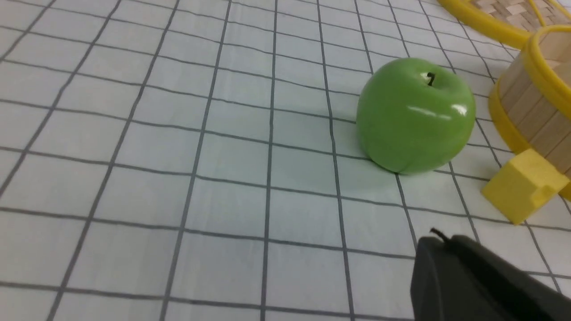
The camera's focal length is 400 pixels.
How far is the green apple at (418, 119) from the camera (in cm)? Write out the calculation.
Real size ≈ 7.7 cm
Endpoints: (360, 95), (467, 140)
Apparent size = √((467 - 360)² + (140 - 95)²) = 116 px
Depth = focal length × real size / apparent size = 400 × 7.7 / 116 = 26.6 cm
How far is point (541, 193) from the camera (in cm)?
27.6
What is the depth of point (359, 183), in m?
0.282
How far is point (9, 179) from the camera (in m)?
0.222
